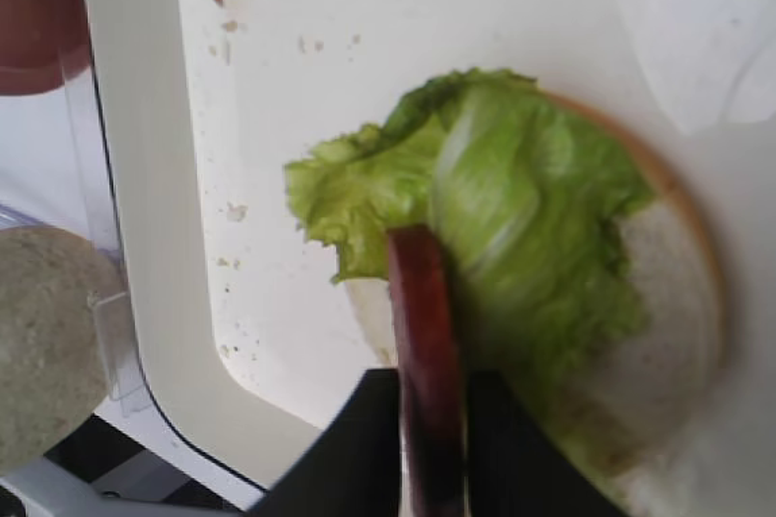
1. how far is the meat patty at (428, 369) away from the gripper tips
2.1 centimeters.
